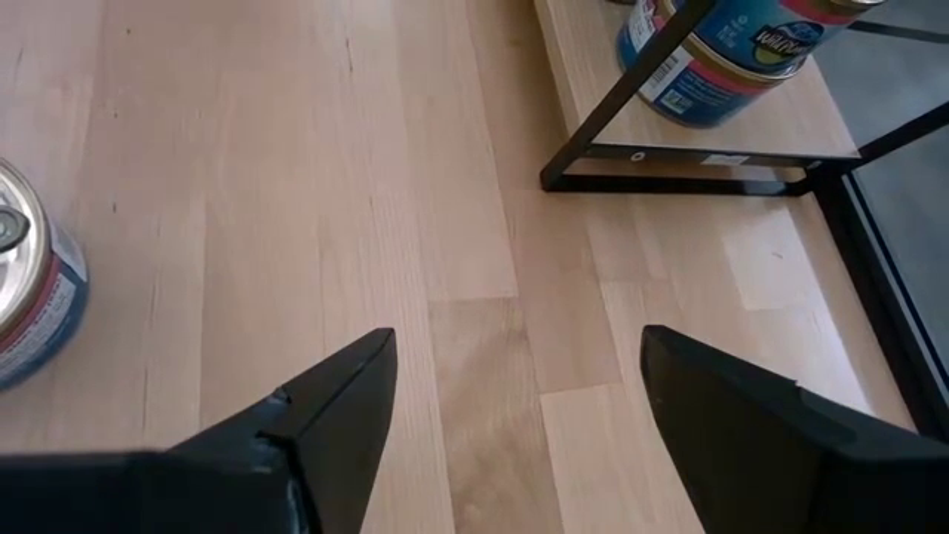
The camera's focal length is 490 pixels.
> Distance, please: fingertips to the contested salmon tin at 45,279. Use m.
Roughly 0.151 metres.
